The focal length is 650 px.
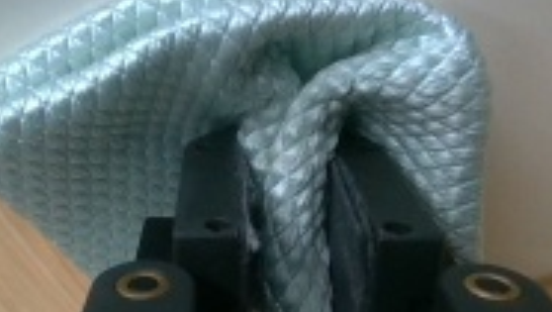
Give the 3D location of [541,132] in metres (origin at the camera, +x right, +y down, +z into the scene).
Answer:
(0.058, -0.005, 0.147)

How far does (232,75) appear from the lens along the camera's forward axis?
9.6cm

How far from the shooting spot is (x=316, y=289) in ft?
0.305

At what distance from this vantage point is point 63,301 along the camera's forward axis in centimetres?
22.0

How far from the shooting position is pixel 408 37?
101mm

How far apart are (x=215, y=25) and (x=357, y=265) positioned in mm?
38

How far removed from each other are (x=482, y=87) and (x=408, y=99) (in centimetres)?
1.2

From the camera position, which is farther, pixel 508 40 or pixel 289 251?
pixel 508 40

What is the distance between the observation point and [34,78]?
9.3cm

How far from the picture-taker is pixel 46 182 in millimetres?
97

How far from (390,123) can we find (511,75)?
4.8 centimetres

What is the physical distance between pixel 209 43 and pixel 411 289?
4.3cm

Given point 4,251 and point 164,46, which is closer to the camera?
point 164,46

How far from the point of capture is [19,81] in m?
0.092

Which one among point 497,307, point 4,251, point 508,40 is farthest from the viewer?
point 4,251

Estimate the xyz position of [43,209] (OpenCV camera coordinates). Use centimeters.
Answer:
(-3.8, 0.9, 10.1)

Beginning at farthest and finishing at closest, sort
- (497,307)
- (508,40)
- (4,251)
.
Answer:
1. (4,251)
2. (508,40)
3. (497,307)

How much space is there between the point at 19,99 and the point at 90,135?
0.012 meters

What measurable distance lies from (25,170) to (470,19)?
0.256ft

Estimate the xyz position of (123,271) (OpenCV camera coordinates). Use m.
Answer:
(-0.017, 0.013, 0.072)

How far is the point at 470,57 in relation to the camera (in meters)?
0.098

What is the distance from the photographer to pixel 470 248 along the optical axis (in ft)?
0.341

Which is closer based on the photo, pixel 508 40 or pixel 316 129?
pixel 316 129
